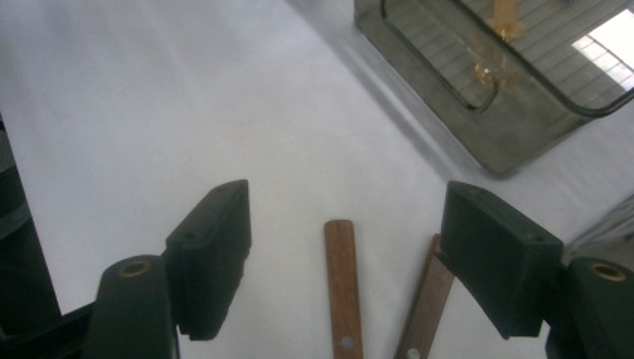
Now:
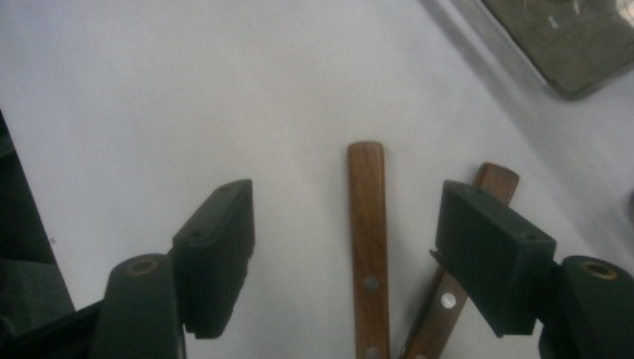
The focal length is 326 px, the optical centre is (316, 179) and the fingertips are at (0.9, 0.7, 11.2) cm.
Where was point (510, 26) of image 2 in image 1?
[448, 122]
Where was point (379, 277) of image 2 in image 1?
[354, 337]
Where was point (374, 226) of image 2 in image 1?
[348, 292]
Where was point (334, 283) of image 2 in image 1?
[316, 344]
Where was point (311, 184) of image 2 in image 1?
[295, 256]
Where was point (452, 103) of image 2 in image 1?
[407, 184]
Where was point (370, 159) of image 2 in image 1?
[342, 234]
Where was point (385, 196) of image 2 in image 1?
[356, 265]
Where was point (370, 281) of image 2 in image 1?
[346, 341]
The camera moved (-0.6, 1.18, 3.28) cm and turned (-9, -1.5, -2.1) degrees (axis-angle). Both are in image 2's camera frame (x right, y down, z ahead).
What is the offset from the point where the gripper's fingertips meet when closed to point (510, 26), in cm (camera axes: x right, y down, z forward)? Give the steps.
Match in image 1: (448, 122)
Lens distortion: small
With the camera's turn undone = (448, 122) rotated by (9, 1.5, 2.1) degrees = (467, 72)
Parallax in y = 72 - 26 = 46 px
Pixels from centre = 72 - 179 = -107 px
Depth = (focal length × move down - pixels from centre × move ahead) / parallax = (326 × 1.18 - (-107) × 3.28) / 46 = (384.68 - (-350.96)) / 46 = 735.64 / 46 = 16.0 cm
Right of the camera = (x - centre x) × depth / focal length = (510 - 316) × 16.0 / 326 = 9.5 cm
Down from the camera = (y - centre y) × depth / focal length = (26 - 179) × 16.0 / 326 = -7.5 cm
Offset = (right, down, depth) - fingertips = (9.5, -7.5, 16.0) - (0.9, 0.7, 11.2) = (8.6, -8.2, 4.8) cm
If I closed now, would that point be between the fingertips? no
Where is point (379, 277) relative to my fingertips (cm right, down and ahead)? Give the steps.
Match in image 1: (354, 337)
Lens distortion: small
With the camera's turn undone = (354, 337) rotated by (9, 1.5, 2.1) degrees = (356, 279)
Parallax in x = 356 - 379 = -23 px
Pixels from centre = 356 - 316 = 40 px
Depth = (focal length × move right - pixels from centre × move ahead) / parallax = (326 × (-0.6) - 40 × 3.28) / (-23) = (-195.6 - 131.2) / (-23) = -326.8 / (-23) = 14.2 cm
Right of the camera = (x - centre x) × depth / focal length = (379 - 316) × 14.2 / 326 = 2.7 cm
Down from the camera = (y - centre y) × depth / focal length = (277 - 179) × 14.2 / 326 = 4.3 cm
Offset = (right, down, depth) - fingertips = (2.7, 4.3, 14.2) - (0.9, 0.7, 11.2) = (1.8, 3.6, 3.0) cm
If I closed now, would that point be between the fingertips? no
